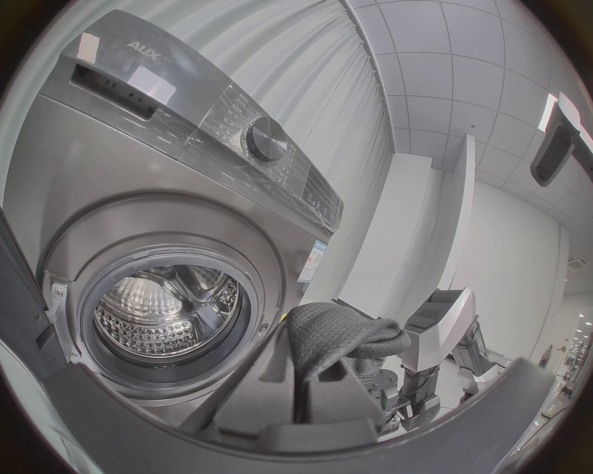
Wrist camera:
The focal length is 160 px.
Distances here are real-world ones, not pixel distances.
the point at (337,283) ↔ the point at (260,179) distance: 87.3 inches
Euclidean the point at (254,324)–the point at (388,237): 98.6 inches
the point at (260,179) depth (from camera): 8.3 inches
